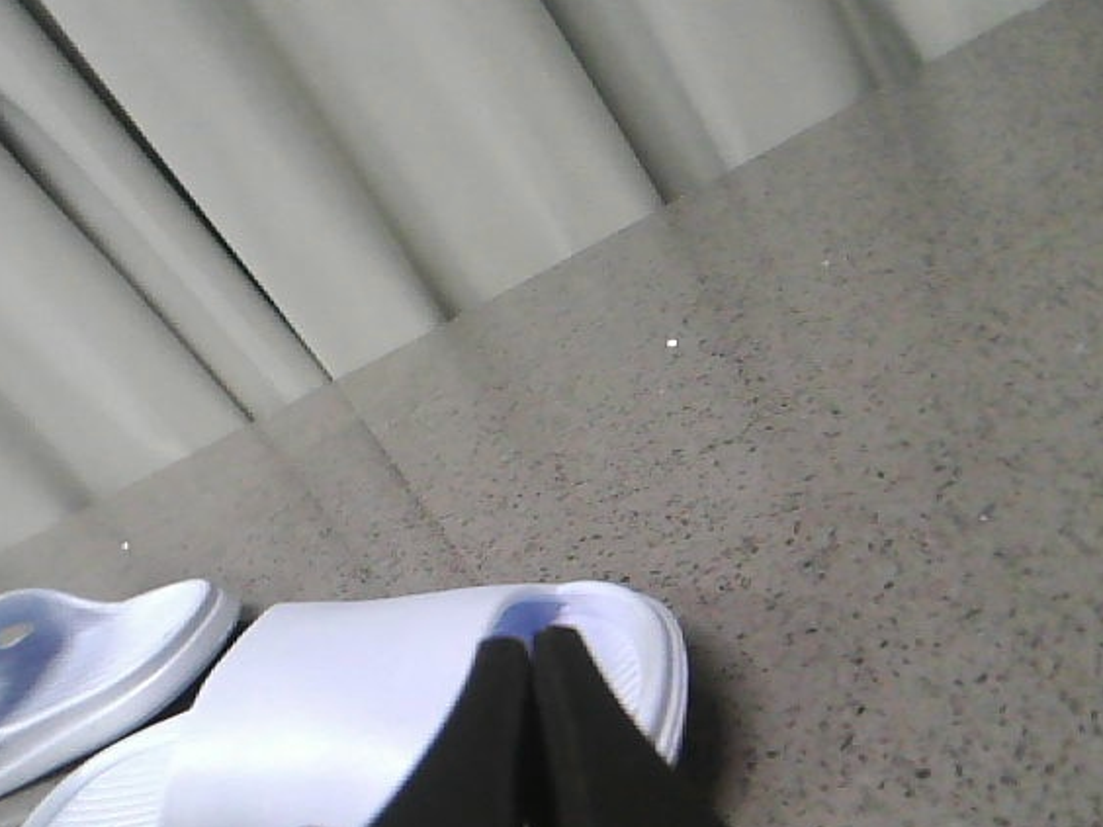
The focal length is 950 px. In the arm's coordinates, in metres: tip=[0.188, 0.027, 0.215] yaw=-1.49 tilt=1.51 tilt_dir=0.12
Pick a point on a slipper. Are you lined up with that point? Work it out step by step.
Slipper: pixel (309, 716)
Going straight down, the gripper lands: below the image
Gap right in the image ≈ -0.090 m
Gap up in the image ≈ 0.095 m
Image right, in the arm's axes = (cos(yaw), sin(yaw)) = (cos(-1.49), sin(-1.49)) = (0.081, -0.997)
Image up, in the arm's axes = (-sin(yaw), cos(yaw)) = (0.997, 0.081)
Move = gap right × image right + gap up × image up = -0.090 × (0.081, -0.997) + 0.095 × (0.997, 0.081) = (0.087, 0.097) m
Target = tip + move = (0.188, 0.027) + (0.087, 0.097) = (0.275, 0.124) m
Distance to move = √(0.087² + 0.097²) = 0.130 m
Lined up (within 0.02 m)? 0.130 ≥ 0.02, so no
